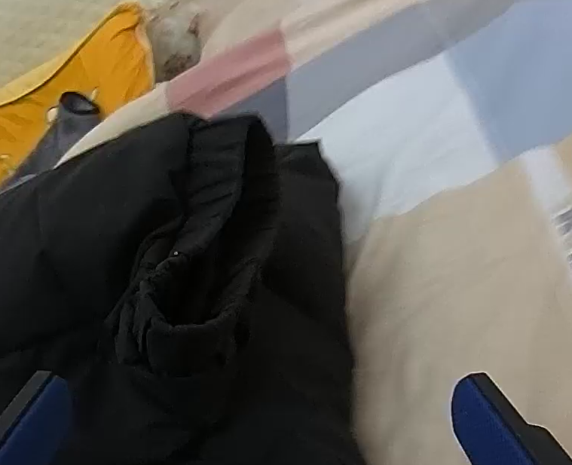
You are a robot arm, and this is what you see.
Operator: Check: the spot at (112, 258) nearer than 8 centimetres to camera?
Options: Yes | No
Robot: No
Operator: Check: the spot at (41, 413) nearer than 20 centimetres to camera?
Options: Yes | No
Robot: Yes
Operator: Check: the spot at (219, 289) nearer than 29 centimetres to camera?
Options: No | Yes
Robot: Yes
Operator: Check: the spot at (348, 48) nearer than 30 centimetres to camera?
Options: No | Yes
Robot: No
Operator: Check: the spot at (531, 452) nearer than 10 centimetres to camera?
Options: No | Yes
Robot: Yes
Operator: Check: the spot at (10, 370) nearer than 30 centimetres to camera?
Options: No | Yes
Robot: Yes
